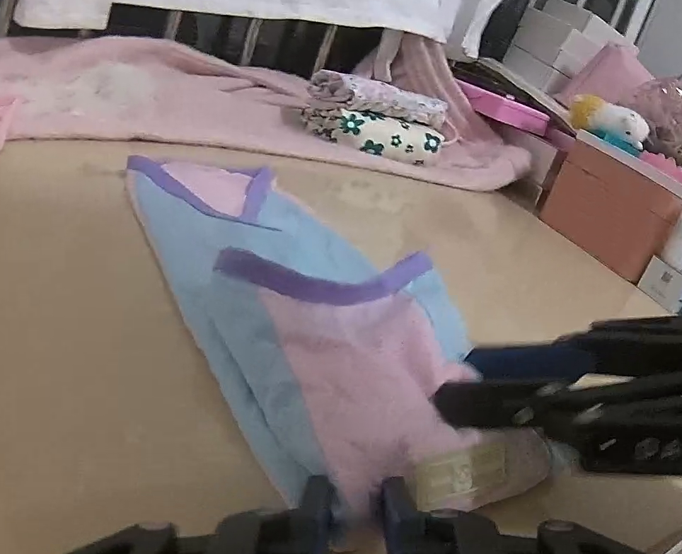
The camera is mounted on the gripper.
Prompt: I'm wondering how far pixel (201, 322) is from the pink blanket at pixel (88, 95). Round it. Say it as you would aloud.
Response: forty centimetres

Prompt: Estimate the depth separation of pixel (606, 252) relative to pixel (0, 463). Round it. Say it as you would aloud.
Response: forty-nine centimetres

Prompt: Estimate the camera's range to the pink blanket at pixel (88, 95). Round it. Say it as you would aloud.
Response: fifty centimetres

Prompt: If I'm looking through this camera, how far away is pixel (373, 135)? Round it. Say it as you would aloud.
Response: sixty-four centimetres

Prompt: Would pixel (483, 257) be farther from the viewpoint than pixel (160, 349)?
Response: yes

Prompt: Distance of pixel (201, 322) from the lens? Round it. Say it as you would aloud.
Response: twenty-four centimetres

